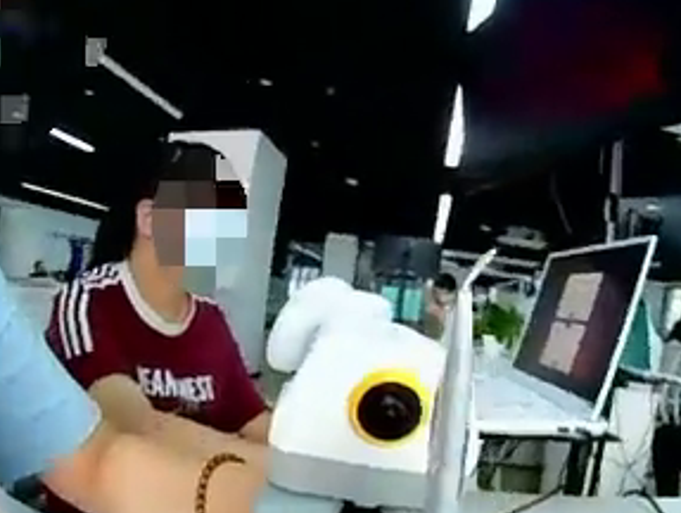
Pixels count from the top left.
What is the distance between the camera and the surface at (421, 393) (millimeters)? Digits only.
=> 156
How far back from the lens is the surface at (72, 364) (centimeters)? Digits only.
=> 60
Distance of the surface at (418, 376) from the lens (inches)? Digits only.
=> 6
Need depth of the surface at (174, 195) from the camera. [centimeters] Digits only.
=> 72
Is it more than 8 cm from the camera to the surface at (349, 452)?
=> yes
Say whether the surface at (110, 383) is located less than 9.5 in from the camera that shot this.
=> no
